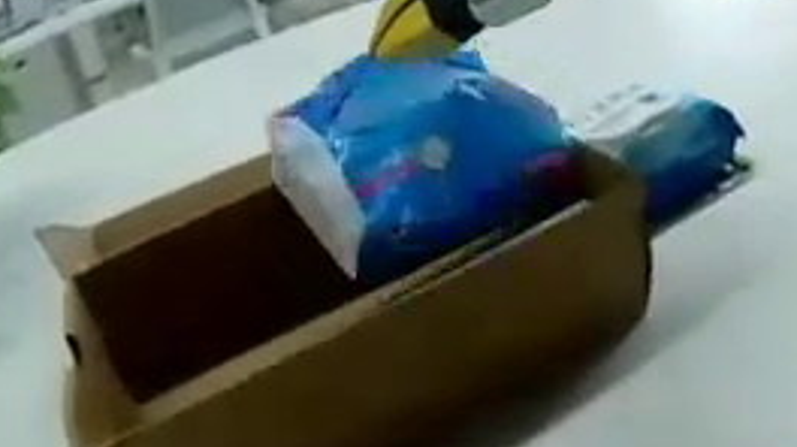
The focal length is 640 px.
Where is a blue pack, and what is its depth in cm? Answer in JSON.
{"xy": [412, 155], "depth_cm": 29.1}
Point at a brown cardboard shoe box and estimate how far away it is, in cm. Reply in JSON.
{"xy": [236, 388], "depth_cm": 23.0}
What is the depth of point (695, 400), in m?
0.291
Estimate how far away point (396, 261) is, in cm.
29.6
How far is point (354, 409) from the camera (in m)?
0.265
